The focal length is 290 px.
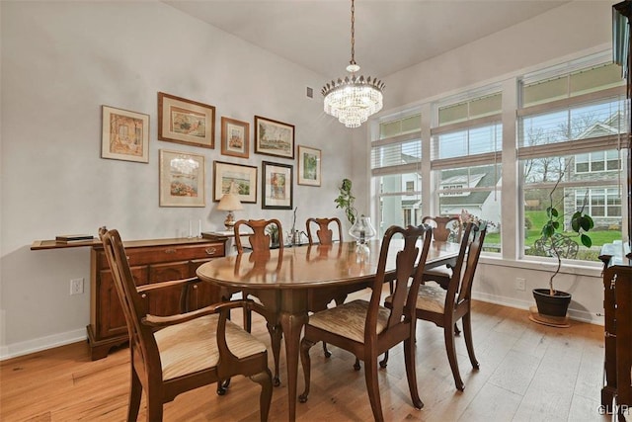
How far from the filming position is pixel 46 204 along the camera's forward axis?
2.49 meters

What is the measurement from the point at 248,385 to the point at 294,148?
3296mm

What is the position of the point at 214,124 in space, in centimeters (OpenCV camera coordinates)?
(-124, -107, 355)

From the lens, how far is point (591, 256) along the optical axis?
3152mm

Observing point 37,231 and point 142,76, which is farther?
point 142,76

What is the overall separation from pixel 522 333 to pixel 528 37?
3.38 m

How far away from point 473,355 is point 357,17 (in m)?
3.62

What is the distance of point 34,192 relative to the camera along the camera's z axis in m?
2.44

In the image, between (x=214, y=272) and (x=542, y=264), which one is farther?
(x=542, y=264)

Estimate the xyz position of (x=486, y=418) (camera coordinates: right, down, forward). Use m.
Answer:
(0.95, 1.15, 1.61)

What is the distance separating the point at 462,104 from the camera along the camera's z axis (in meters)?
4.16

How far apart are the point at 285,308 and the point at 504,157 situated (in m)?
3.55

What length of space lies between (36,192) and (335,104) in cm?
275

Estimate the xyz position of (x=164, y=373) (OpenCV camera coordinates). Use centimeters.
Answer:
(-62, 67, 119)

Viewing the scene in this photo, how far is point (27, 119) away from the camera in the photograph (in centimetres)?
241

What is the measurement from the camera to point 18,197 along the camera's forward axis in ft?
7.79

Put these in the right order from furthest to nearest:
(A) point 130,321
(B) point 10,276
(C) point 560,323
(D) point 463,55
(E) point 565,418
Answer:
(D) point 463,55, (C) point 560,323, (B) point 10,276, (E) point 565,418, (A) point 130,321

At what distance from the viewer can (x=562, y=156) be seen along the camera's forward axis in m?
3.33

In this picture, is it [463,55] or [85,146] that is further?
[463,55]

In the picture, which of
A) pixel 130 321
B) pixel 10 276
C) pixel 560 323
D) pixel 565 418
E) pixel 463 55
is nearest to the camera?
pixel 130 321

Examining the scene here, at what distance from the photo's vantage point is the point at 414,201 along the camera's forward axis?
4.70m

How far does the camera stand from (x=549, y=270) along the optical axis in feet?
10.8

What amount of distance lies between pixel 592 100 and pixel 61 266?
5.52 meters
